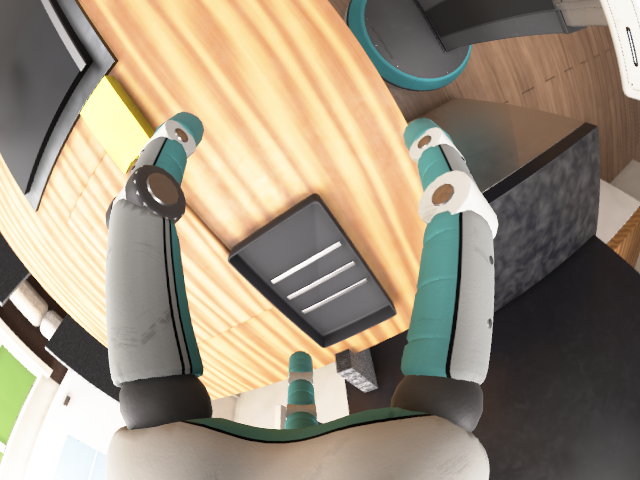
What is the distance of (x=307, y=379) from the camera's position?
16.0 centimetres

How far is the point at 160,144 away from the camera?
6.8 cm

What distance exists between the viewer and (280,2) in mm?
298

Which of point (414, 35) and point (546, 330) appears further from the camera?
point (414, 35)

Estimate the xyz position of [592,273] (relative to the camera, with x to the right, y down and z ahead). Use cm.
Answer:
(89.3, 11.0, 51.1)

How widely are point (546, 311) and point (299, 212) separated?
794 mm

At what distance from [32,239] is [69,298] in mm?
249

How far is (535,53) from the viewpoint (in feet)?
3.109

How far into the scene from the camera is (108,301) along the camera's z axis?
3.9cm

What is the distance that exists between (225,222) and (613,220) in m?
1.668

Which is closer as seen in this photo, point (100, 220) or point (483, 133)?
point (100, 220)

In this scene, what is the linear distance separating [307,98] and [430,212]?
0.404 meters

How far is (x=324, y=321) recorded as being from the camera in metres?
0.657

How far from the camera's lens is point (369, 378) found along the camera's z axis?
741mm

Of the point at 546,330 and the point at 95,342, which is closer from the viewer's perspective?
the point at 546,330

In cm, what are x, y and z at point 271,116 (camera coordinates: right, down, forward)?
(-8.2, -21.0, 40.4)

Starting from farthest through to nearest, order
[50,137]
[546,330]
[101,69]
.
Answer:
1. [546,330]
2. [50,137]
3. [101,69]

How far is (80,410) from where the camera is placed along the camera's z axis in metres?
0.951

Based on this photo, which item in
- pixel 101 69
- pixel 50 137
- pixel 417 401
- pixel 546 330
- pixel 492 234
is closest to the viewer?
pixel 417 401

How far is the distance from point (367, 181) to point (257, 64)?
0.290 meters

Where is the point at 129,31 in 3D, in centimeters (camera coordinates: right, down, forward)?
(-35.6, -39.0, 27.9)

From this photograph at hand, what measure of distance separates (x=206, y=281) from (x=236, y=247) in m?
0.130

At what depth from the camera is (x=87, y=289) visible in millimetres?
578
